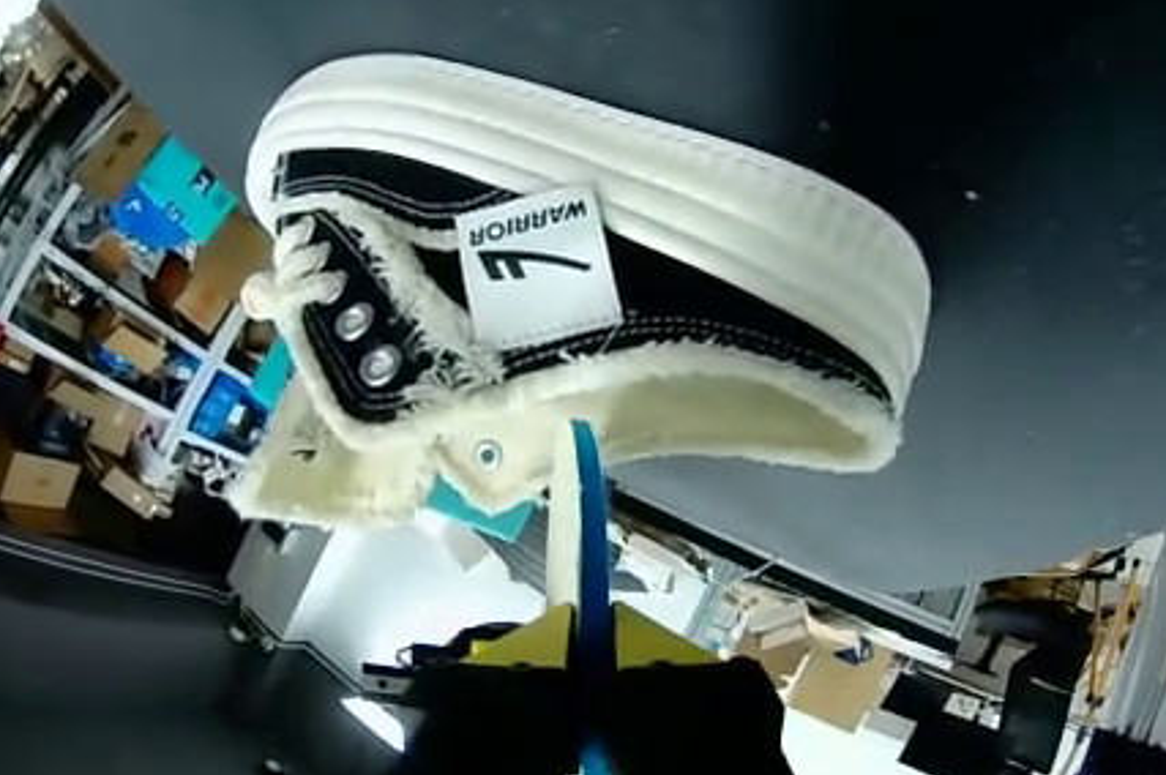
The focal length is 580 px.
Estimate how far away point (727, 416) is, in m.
0.151
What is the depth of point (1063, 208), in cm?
8.4
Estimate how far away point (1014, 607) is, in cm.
158.3
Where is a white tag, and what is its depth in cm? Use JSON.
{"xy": [536, 274], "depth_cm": 12.2}
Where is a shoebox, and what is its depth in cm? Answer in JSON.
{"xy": [129, 140], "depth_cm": 99.7}
